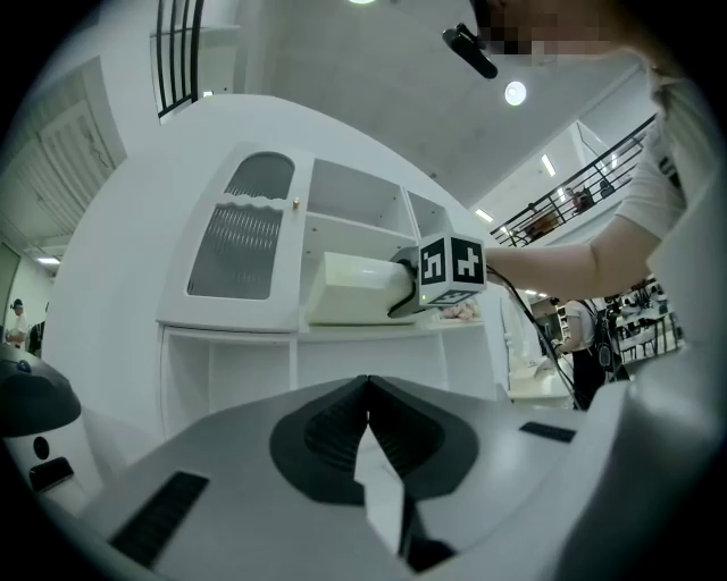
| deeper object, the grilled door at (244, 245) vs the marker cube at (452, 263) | the grilled door |
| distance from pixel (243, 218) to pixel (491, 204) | 662.7 cm |
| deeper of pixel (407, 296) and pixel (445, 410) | pixel (407, 296) |
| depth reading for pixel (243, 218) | 35.5 cm |
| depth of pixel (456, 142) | 312.2 cm |
